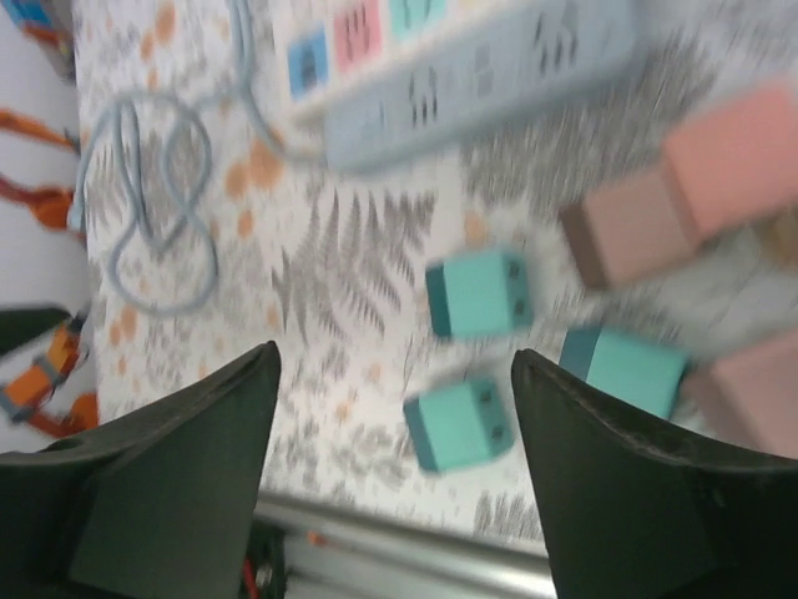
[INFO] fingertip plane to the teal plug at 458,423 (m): 0.03
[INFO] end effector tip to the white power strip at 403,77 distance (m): 0.17
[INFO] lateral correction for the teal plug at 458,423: right
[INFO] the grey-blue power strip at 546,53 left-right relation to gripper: right
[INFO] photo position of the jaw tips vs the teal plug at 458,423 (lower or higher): higher
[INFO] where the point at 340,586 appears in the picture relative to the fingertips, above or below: below
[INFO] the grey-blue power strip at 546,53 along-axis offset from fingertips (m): 0.13
